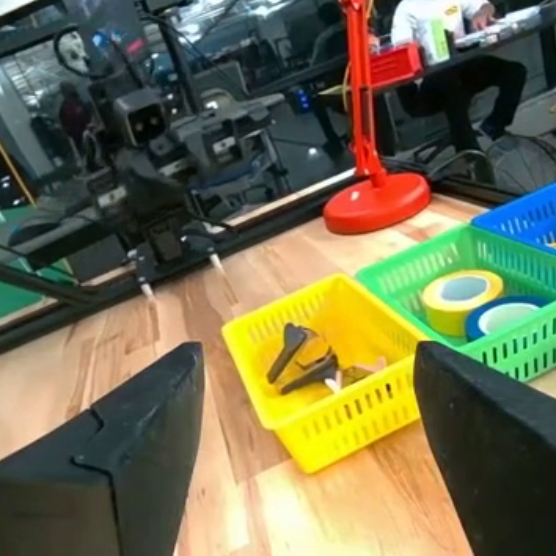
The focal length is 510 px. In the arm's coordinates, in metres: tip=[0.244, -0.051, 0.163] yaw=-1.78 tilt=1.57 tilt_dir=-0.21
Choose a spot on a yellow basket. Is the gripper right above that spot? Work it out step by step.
Yellow basket: pixel (324, 423)
Going straight down, the gripper lands: below the picture
Offset right in the picture ≈ -0.024 m
Offset up in the picture ≈ 0.157 m
Picture right, in the arm's axes = (cos(yaw), sin(yaw)) = (cos(-1.78), sin(-1.78)) = (-0.208, -0.978)
Picture up, in the arm's axes = (-sin(yaw), cos(yaw)) = (0.978, -0.208)
Move = offset right * picture right + offset up * picture up = -0.024 * (-0.208, -0.978) + 0.157 * (0.978, -0.208) = (0.159, -0.009) m
New position = tip + move = (0.244, -0.051) + (0.159, -0.009) = (0.403, -0.060) m
Length of the move = sqrt(0.159^2 + (-0.009)^2) = 0.159 m
Lined up (within 0.02 m)? 0.159 >= 0.02, so no
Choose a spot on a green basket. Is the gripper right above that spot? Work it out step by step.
Green basket: pixel (550, 336)
Going straight down, the gripper lands: below the picture
Offset right in the picture ≈ 0.121 m
Offset up in the picture ≈ 0.180 m
Picture right, in the arm's axes = (cos(yaw), sin(yaw)) = (cos(-1.78), sin(-1.78)) = (-0.208, -0.978)
Picture up, in the arm's axes = (-sin(yaw), cos(yaw)) = (0.978, -0.208)
Move = offset right * picture right + offset up * picture up = 0.121 * (-0.208, -0.978) + 0.180 * (0.978, -0.208) = (0.151, -0.156) m
New position = tip + move = (0.244, -0.051) + (0.151, -0.156) = (0.395, -0.207) m
Length of the move = sqrt(0.151^2 + (-0.156)^2) = 0.217 m
Lined up (within 0.02 m)? 0.217 >= 0.02, so no
